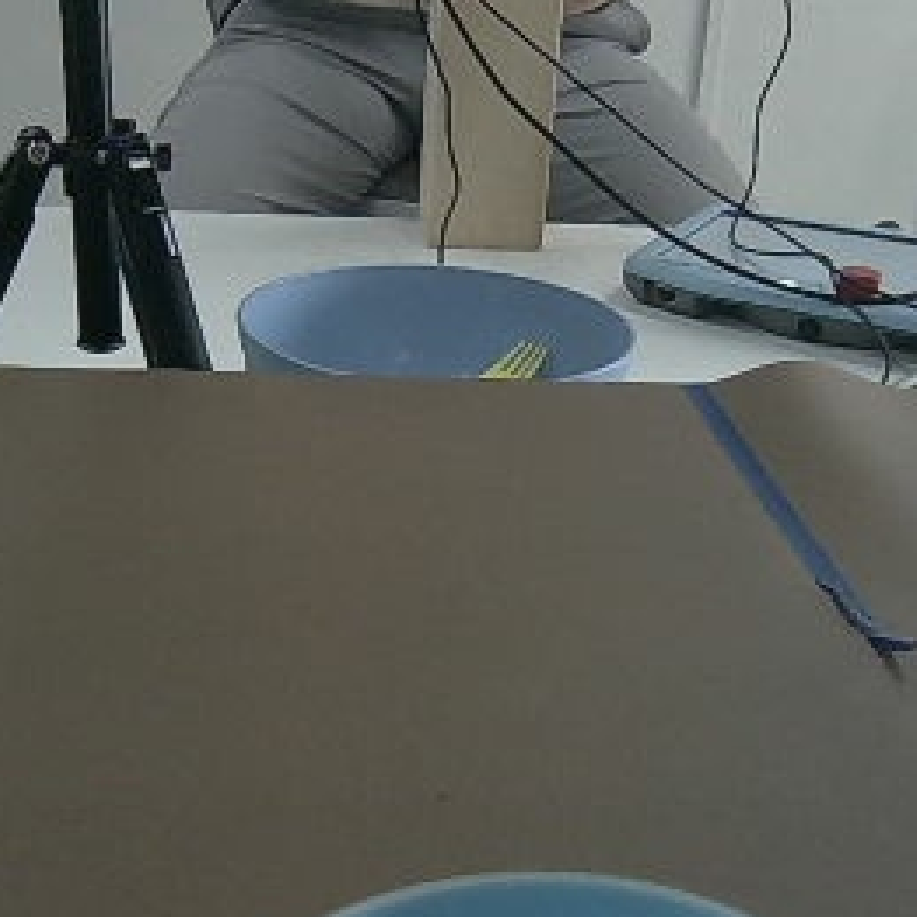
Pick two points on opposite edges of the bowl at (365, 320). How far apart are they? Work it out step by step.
Real span ~ 19.4 cm
Edge pixels: (239, 317), (628, 323)
Span in the image = sqrt((628 - 239)**2 + (323 - 317)**2) = 389 px
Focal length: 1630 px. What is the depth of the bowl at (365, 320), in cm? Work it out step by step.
Distance from the camera = focal length * real span / span in the image = 1630 * 19.4 / 389 = 81.3 cm
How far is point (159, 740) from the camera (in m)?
0.435
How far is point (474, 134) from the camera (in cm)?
124.4
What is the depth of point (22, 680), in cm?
45.9
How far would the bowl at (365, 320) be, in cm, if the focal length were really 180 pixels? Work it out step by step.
Distance from the camera = focal length * real span / span in the image = 180 * 19.4 / 389 = 9.0 cm
